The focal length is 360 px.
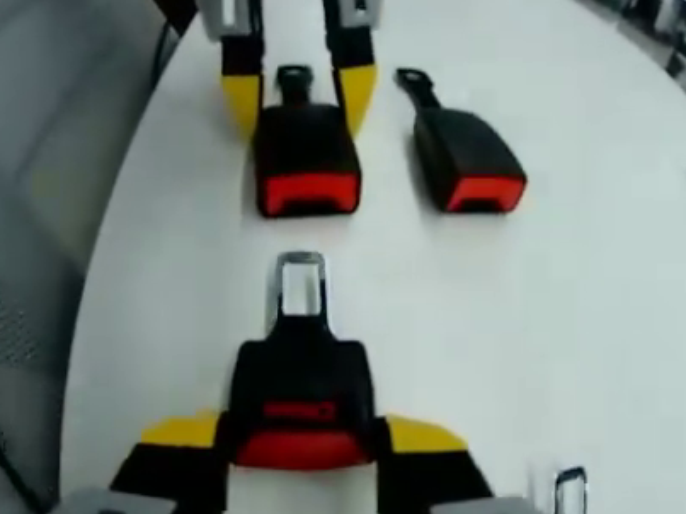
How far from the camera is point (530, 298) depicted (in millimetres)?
168

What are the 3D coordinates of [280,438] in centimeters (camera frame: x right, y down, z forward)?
(-1.9, 5.8, 10.4)

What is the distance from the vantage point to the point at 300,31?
31.2 centimetres

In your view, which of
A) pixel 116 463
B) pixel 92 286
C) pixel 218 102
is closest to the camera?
pixel 116 463

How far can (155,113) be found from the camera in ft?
0.728

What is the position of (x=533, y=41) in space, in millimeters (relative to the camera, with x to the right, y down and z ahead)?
(291, -308, 402)

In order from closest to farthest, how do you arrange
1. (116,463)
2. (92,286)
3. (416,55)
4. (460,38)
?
(116,463), (92,286), (416,55), (460,38)

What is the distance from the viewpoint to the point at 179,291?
151 millimetres

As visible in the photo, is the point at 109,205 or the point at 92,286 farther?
the point at 109,205

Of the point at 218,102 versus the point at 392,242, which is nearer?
the point at 392,242

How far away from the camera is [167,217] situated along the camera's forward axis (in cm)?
17.3

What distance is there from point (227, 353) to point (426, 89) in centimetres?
22.9

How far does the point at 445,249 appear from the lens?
17.9cm

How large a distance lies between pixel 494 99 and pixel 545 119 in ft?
0.171

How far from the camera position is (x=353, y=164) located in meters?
0.163

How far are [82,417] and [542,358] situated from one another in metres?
0.212

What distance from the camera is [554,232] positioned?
19.6 cm

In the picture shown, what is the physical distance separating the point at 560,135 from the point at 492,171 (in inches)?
6.33

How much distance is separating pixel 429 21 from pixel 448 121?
0.923 ft

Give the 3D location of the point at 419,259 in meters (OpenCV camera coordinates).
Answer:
(0.038, 0.001, 0.174)

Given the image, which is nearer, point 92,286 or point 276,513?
point 276,513

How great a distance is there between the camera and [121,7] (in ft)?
0.716

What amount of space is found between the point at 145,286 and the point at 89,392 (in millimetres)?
57
